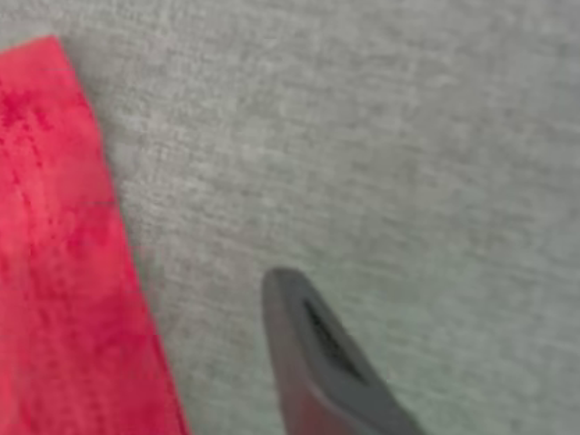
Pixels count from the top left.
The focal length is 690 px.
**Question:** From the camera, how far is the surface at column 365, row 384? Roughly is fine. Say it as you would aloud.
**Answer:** nine centimetres

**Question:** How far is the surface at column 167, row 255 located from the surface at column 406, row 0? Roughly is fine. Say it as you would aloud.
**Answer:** six centimetres

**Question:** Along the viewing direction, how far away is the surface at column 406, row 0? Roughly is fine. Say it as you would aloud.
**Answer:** twelve centimetres

